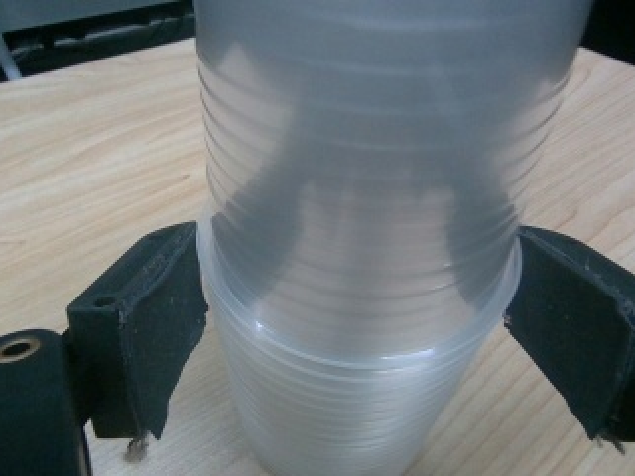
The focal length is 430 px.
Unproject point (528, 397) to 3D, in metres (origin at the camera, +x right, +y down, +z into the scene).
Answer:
(0.082, 0.062, 0.166)

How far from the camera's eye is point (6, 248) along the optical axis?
0.700 ft

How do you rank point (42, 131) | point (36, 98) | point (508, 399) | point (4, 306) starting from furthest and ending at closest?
point (36, 98)
point (42, 131)
point (4, 306)
point (508, 399)

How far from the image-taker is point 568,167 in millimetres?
273

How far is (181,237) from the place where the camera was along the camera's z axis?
91 mm

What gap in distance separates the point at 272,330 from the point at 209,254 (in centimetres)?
2.2

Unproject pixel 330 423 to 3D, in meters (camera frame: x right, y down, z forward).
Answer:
(0.003, 0.040, 0.093)

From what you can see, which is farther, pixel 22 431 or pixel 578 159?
pixel 578 159

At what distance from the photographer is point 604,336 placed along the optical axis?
0.072 metres

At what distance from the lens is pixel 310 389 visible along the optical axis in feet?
0.284

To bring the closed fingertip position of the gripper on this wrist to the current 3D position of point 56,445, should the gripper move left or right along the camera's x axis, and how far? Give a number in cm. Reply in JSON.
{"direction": "left", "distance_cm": 3.8}

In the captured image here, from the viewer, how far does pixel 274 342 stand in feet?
0.272

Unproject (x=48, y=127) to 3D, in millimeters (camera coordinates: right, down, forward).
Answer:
(-183, -75, 290)

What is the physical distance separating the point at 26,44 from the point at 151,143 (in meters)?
1.901

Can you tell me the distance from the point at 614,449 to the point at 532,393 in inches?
1.20

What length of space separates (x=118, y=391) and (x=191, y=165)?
0.701 feet

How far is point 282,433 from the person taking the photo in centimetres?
10.4

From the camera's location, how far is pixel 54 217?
0.230m

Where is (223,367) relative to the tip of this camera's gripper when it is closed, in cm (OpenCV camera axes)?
(-4.7, 4.4, 5.8)

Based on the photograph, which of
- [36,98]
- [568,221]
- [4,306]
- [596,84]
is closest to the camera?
[4,306]

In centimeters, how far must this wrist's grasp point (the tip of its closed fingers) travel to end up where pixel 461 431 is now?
8.8

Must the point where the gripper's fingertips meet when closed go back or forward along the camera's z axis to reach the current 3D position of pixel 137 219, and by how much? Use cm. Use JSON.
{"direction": "forward", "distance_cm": 11.7}

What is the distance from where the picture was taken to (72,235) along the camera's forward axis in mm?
221

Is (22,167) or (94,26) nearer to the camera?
(22,167)

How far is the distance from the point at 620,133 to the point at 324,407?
0.321 metres

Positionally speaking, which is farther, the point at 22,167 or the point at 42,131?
the point at 42,131

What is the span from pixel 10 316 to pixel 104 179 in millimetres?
97
